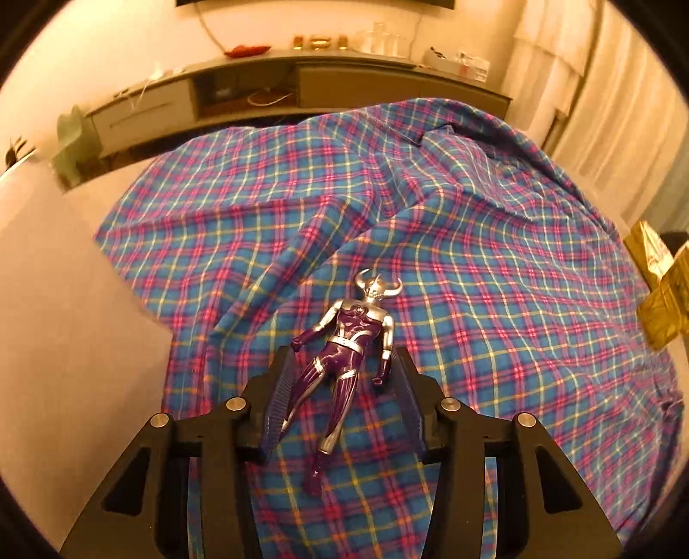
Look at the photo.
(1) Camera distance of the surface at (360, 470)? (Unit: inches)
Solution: about 3.9 in
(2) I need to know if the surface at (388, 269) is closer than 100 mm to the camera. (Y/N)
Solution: N
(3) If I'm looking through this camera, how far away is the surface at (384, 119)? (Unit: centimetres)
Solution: about 23.9 cm
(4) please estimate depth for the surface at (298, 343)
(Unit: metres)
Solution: about 0.127 m
